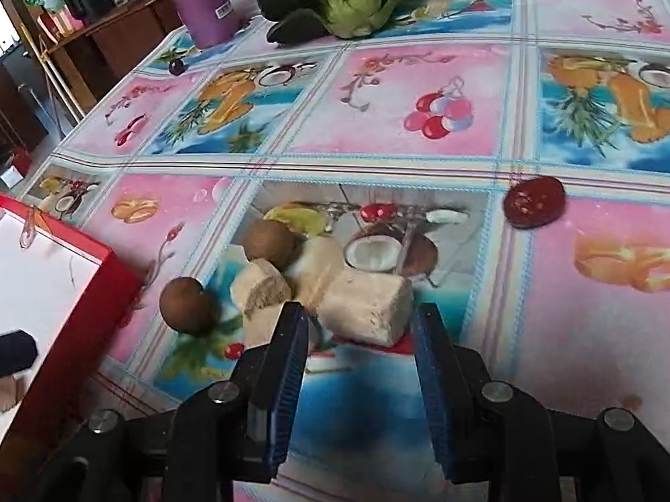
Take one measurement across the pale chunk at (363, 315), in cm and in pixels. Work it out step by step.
Actual size ≈ 2.4 cm
Endpoints: (358, 340), (372, 272)
Size in the image = √((372 − 358)² + (340 − 272)²) = 69 px
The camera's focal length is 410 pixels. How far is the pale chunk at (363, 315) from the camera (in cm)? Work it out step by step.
Distance = focal length × actual size ÷ size in the image = 410 × 2.4 ÷ 69 = 14.3 cm
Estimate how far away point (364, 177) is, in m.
0.211
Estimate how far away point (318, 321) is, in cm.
15.8
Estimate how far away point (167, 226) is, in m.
0.229
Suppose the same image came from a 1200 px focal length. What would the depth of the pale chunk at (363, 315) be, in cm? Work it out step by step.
Distance = focal length × actual size ÷ size in the image = 1200 × 2.4 ÷ 69 = 41.7 cm
